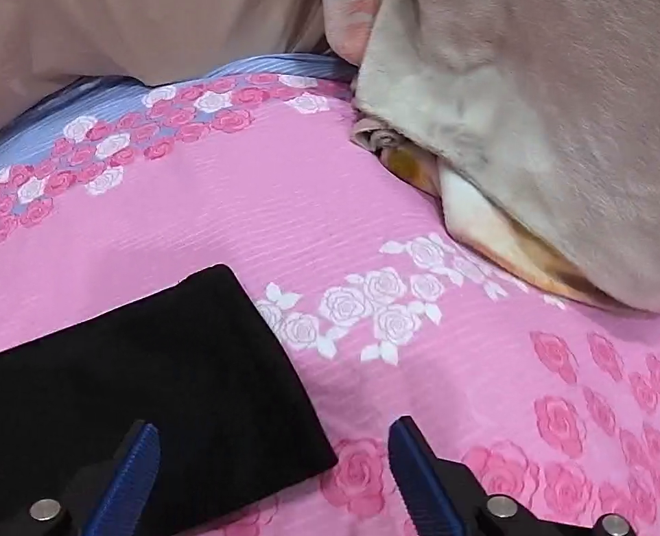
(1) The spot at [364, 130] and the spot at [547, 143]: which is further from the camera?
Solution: The spot at [364, 130]
